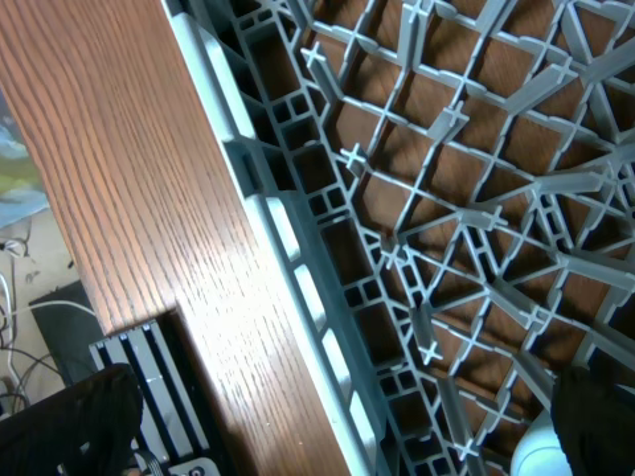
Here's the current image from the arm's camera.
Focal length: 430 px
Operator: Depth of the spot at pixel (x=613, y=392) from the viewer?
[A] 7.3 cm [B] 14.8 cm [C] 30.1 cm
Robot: [A]
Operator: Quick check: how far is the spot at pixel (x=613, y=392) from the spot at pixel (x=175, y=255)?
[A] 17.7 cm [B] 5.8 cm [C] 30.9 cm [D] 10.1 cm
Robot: [C]
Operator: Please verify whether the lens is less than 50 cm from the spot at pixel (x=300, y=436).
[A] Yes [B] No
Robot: [A]
